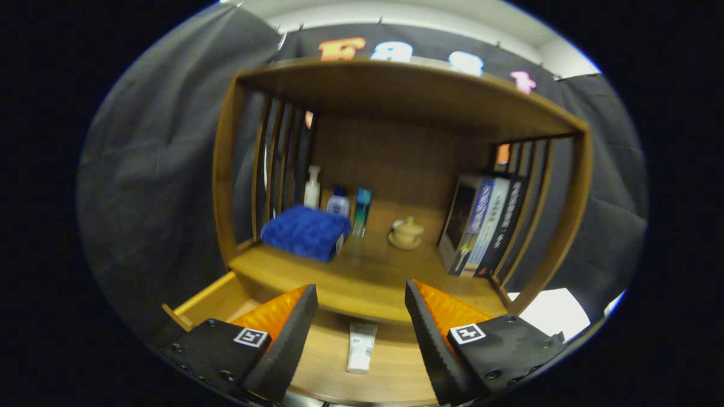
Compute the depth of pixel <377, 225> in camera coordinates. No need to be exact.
Roughly 62 centimeters.

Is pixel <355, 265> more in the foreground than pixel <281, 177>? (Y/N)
Y.

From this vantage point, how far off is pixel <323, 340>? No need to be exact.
Roughly 27 centimeters.

